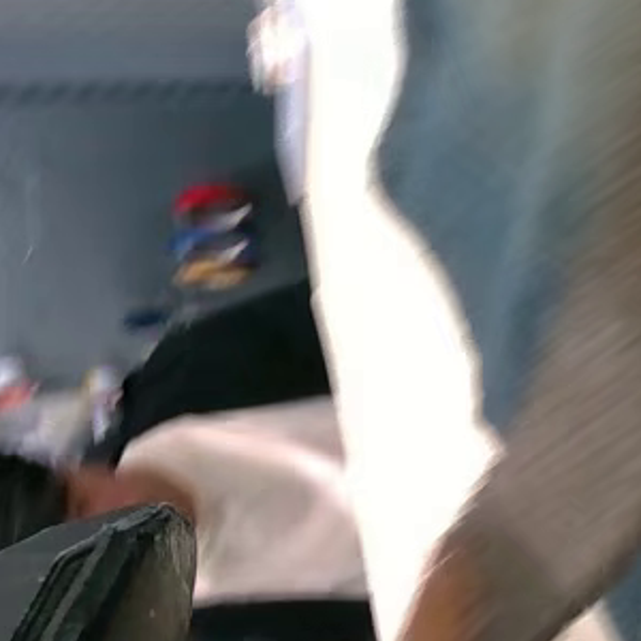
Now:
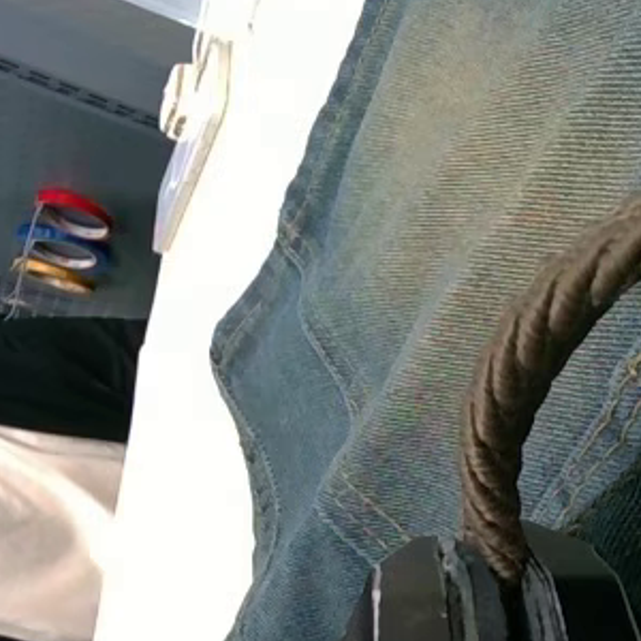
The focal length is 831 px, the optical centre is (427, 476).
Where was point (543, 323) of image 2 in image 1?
moved
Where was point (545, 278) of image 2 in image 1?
moved
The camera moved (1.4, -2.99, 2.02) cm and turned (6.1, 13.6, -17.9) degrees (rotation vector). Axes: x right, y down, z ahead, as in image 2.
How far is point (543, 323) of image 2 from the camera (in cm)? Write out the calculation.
Same point in image 1: it moved, so can't triangulate
Depth ≈ 7.2 cm
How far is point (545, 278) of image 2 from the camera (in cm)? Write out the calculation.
Same point in image 1: it moved, so can't triangulate
Depth ≈ 7.2 cm
